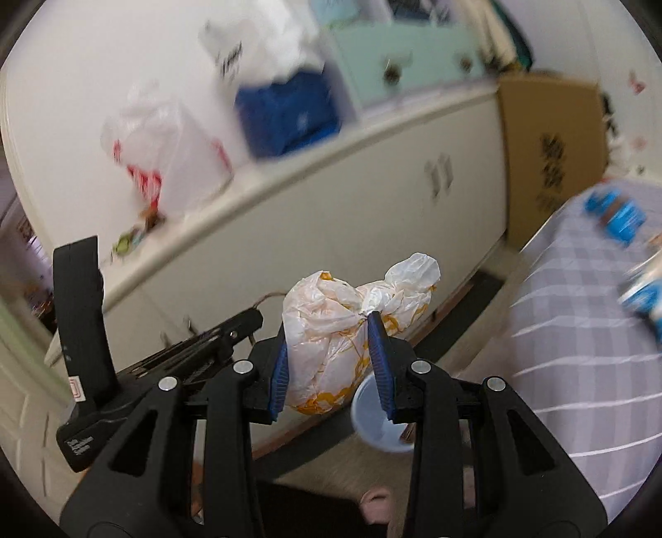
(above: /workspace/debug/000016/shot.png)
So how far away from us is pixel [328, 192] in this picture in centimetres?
approximately 51.5 centimeters
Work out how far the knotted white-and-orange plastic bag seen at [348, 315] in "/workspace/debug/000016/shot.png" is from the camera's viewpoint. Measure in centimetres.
approximately 12.1 centimeters
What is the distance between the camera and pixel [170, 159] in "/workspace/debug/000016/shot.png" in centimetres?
approximately 44.5 centimeters
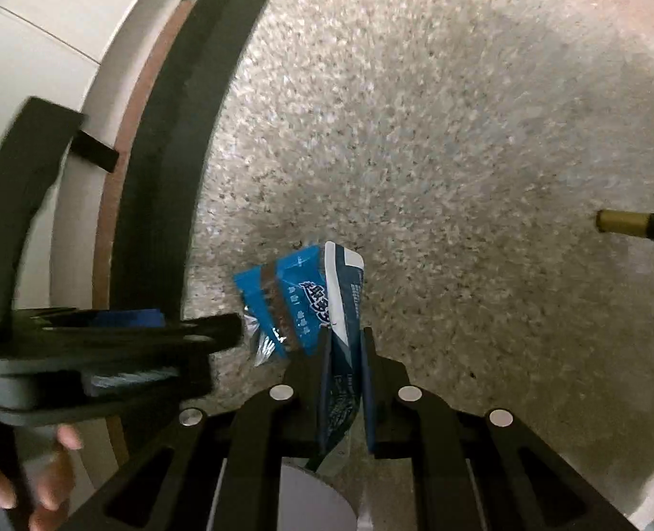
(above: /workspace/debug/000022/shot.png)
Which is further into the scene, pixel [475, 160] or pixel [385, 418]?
pixel [475, 160]
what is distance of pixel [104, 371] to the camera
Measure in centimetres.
approximately 7.0 centimeters
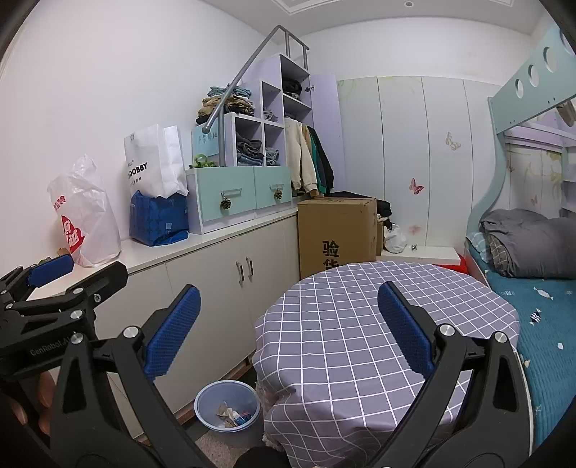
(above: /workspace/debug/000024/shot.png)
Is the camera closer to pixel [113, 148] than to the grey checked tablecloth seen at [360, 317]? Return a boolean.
false
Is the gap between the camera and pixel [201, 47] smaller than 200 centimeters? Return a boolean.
true
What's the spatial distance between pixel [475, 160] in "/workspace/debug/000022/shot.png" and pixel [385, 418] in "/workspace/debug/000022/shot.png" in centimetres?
approximately 20.9 centimeters
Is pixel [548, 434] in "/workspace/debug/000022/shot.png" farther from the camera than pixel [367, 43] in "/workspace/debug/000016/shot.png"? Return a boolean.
false
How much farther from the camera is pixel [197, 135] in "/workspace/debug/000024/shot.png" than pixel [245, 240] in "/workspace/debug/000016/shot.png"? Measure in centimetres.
75.3 centimeters
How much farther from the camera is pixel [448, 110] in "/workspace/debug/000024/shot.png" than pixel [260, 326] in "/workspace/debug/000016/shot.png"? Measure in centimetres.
110.4 centimeters
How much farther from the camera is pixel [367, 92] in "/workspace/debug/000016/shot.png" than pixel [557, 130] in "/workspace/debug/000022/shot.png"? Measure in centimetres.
39.2 centimeters
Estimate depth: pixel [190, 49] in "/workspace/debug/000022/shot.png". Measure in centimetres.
approximately 24.6 centimeters
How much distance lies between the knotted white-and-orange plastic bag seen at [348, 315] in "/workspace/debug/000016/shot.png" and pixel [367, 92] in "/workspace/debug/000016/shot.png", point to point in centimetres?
approximately 65.9 centimeters
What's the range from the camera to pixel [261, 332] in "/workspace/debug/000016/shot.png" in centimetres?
approximately 54.8 centimeters
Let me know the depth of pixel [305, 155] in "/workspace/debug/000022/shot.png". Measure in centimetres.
approximately 22.7 centimeters
